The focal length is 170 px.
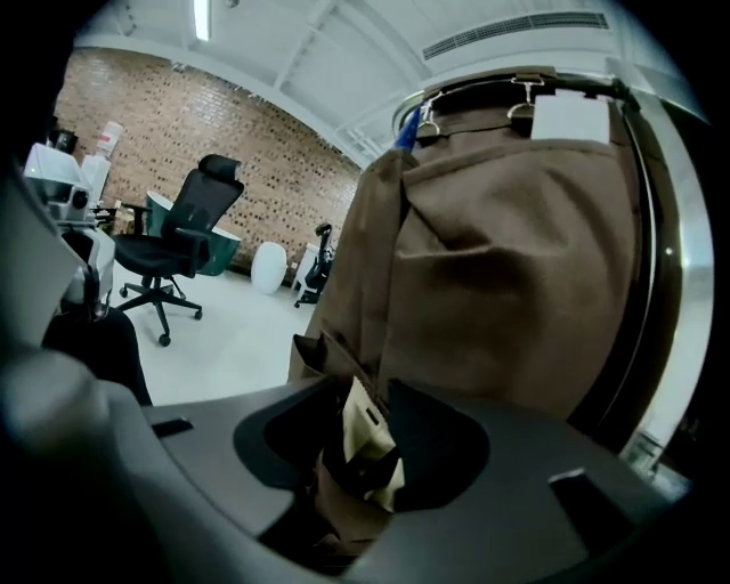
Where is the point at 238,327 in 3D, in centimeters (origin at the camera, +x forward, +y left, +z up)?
(119.9, 102.2, -30.1)

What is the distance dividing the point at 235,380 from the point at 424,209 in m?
1.159

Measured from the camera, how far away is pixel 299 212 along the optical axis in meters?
2.500

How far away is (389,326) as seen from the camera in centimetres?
10.7

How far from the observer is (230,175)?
2.811 ft

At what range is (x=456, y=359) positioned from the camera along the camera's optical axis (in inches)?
2.59

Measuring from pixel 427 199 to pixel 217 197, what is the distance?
1.420m

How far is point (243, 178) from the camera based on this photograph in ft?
6.042

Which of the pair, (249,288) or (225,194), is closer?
(225,194)

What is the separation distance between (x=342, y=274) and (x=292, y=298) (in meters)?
2.479

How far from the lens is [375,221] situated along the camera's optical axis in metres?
0.106

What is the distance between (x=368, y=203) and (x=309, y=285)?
2.224 metres

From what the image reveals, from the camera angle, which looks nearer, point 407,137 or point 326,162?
point 407,137

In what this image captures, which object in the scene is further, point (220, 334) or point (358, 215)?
point (220, 334)

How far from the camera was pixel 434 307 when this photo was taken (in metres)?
0.072

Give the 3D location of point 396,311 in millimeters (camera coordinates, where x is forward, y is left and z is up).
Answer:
(97, -18, -12)

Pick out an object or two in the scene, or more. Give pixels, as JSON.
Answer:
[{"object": "cream packet", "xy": [366, 422]}]

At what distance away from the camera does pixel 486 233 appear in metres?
0.047
